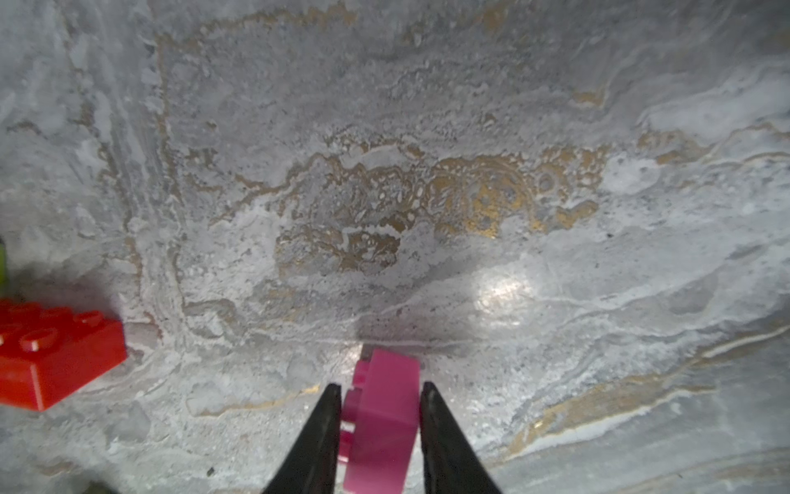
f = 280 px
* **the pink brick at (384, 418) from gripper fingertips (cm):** 1.5
